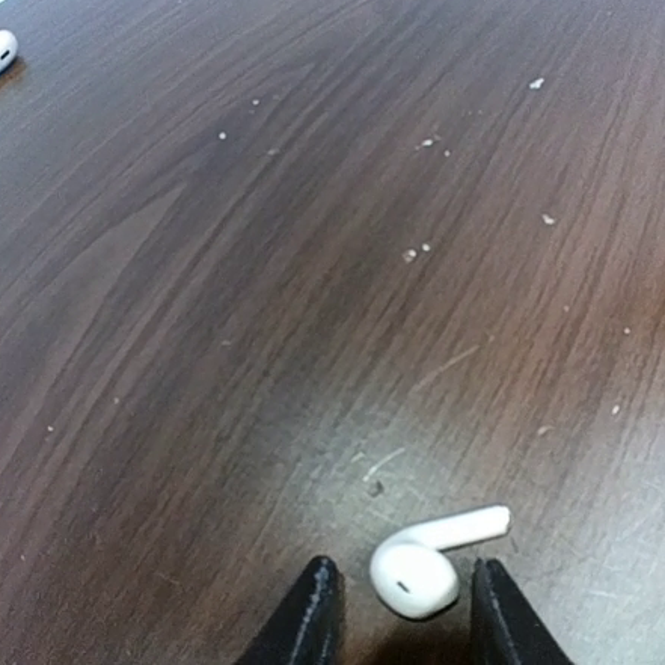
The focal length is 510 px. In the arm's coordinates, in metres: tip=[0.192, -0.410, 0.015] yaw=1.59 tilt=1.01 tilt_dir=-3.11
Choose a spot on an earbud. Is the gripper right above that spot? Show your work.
Earbud: pixel (412, 578)
Going straight down, the gripper lands at: (406, 581)
Offset right in the picture ≈ 0.001 m
Offset up in the picture ≈ 0.000 m
Picture right, in the arm's axes = (cos(yaw), sin(yaw)) = (cos(1.59), sin(1.59)) = (-0.019, 1.000)
Picture up, in the arm's axes = (-sin(yaw), cos(yaw)) = (-1.000, -0.019)
Move = offset right · picture right + offset up · picture up = 0.001 · (-0.019, 1.000) + 0.000 · (-1.000, -0.019) = (0.000, 0.001) m
Goal = tip + move = (0.192, -0.410) + (0.000, 0.001) = (0.192, -0.409) m
Distance to move = √(0.000² + 0.001²) = 0.001 m
Lined up (within 0.02 m)? 0.001 < 0.02, so yes
